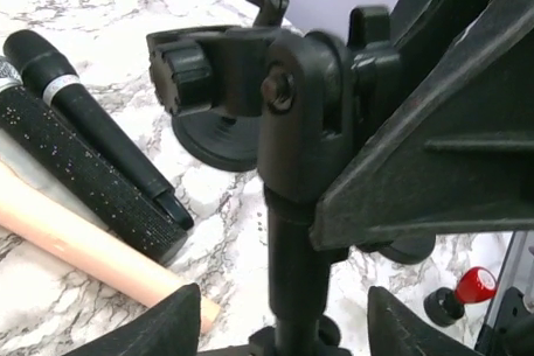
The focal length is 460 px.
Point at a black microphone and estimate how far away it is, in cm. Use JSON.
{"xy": [49, 76], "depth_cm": 39.9}
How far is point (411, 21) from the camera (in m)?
0.135
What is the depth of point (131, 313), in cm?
35.2
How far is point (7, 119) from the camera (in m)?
0.364
